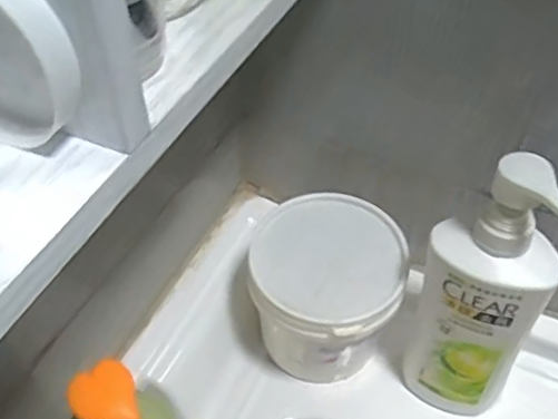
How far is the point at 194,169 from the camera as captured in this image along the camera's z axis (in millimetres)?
681

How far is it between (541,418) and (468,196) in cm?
20.2

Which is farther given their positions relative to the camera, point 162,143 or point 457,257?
point 457,257

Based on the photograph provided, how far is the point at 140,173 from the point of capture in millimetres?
279

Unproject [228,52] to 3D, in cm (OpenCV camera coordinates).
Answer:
(-2.4, -7.3, 31.8)

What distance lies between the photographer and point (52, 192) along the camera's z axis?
0.259m

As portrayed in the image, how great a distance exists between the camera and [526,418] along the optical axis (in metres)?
0.578

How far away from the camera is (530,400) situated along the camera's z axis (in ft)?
1.919

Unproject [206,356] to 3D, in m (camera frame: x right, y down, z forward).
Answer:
(-0.063, 0.128, 0.581)

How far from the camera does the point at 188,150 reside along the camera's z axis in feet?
2.202

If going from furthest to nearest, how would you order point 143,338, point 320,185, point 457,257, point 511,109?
point 320,185
point 143,338
point 511,109
point 457,257

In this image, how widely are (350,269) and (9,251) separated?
33.4 cm

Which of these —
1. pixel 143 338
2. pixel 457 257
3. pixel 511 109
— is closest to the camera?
pixel 457 257

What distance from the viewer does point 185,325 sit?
0.581 m

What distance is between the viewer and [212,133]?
25.99 inches

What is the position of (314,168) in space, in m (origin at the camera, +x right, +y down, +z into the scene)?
(0.033, -0.038, 0.633)

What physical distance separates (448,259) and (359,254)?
0.099 metres

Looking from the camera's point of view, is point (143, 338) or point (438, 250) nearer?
point (438, 250)

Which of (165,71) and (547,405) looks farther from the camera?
(547,405)

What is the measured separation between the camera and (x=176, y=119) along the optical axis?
29.4cm

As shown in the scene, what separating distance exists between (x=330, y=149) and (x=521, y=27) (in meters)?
0.202

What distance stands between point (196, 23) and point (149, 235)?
0.366m

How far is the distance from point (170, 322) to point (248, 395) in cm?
9.3
